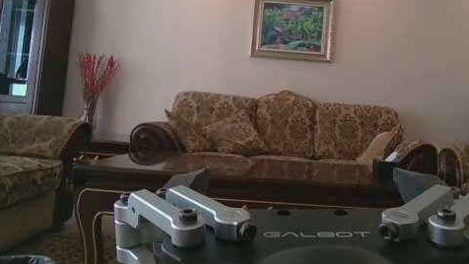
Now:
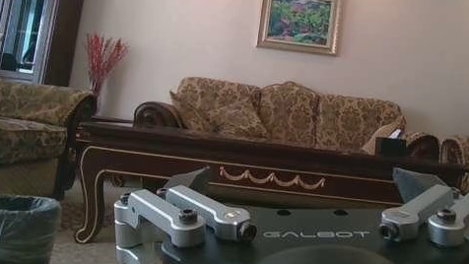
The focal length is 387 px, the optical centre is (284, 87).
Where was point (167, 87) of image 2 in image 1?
[161, 104]
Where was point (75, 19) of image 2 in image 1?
[65, 37]
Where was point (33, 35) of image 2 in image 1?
[24, 57]
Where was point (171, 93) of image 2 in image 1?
[167, 111]
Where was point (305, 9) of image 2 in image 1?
[298, 16]
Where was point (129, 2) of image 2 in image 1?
[119, 17]
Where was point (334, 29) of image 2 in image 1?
[328, 35]
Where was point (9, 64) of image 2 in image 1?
[1, 84]
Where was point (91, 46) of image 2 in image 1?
[83, 65]
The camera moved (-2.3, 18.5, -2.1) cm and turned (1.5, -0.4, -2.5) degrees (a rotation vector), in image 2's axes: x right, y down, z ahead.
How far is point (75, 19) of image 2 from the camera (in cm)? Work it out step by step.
Same point in image 1: (65, 37)
Lens distortion: small
Corrected for the turn = (65, 37) rotated by (-1.5, 0.4, 2.5) degrees = (71, 38)
Disparity in y = 38 - 19 = 19 px
Pixels from centre = 38 - 87 = -49 px
Depth = (focal length · move down - pixels from centre · move ahead) / disparity = (387 · 18.5 - (-49) · (-2.1)) / 19 = (7159.5 - 102.9) / 19 = 7056.6 / 19 = 371.4 cm
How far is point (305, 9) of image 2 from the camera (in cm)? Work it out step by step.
Same point in image 1: (298, 16)
Lens distortion: small
Corrected for the turn = (298, 16) rotated by (-1.5, 0.4, 2.5) degrees = (303, 27)
Disparity in y = 27 - 9 = 18 px
Pixels from centre = 27 - 87 = -60 px
Depth = (focal length · move down - pixels from centre · move ahead) / disparity = (387 · 18.5 - (-60) · (-2.1)) / 18 = (7159.5 - 126) / 18 = 7033.5 / 18 = 390.8 cm
